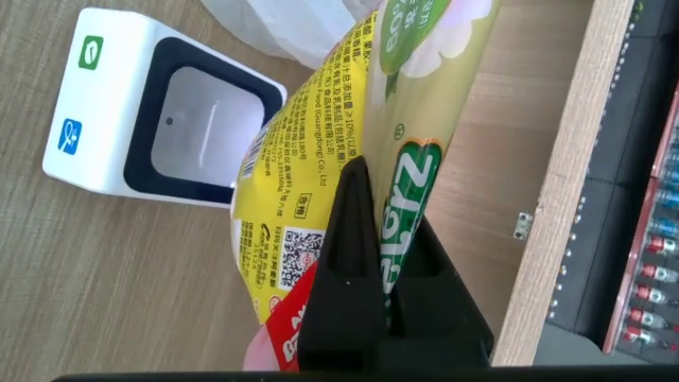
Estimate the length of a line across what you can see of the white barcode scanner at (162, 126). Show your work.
True size ≈ 8.9 cm
Edges: (144, 198), (187, 37)
Apparent size = √((187 - 144)² + (198 - 37)²) = 167 px
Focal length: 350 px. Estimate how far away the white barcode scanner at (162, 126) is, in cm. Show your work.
Distance = focal length · true size / apparent size = 350 · 8.9 / 167 = 18.7 cm
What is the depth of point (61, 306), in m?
0.22
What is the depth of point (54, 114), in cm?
19.3
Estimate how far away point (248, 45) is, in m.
0.29
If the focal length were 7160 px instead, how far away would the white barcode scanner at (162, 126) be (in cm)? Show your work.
Distance = focal length · true size / apparent size = 7160 · 8.9 / 167 = 381.6 cm
